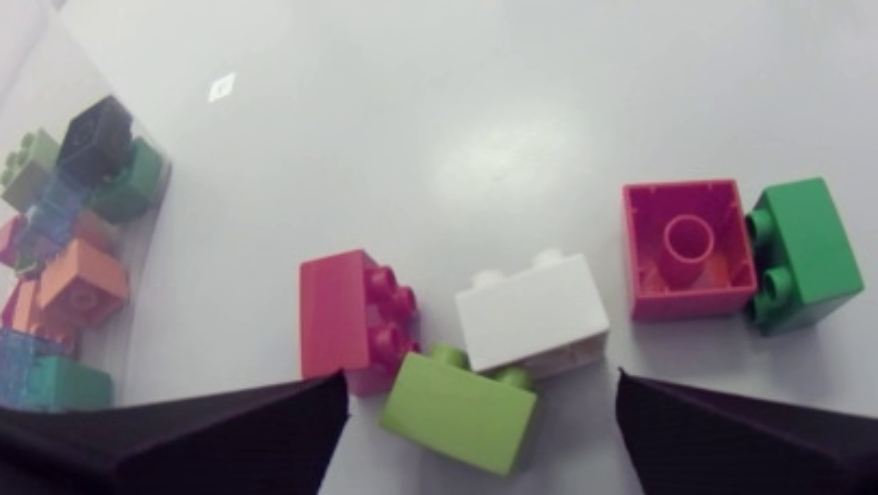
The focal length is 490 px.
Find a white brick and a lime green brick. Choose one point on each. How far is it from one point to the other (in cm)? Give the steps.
White brick: pixel (534, 315), depth ≈ 10.8 cm
Lime green brick: pixel (458, 409), depth ≈ 10.3 cm
Gap in the image plane ≈ 2.6 cm
Depth gap = 10.8 - 10.3 = 0.5 cm
Straight-line distance = √(gap in the image plane² + depth gap²) = √(2.6² + 0.5²) = 2.6 cm
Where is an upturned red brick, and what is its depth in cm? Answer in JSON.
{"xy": [686, 248], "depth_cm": 12.4}
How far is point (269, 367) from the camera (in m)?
0.15
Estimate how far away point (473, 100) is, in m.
0.17
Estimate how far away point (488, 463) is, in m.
0.10
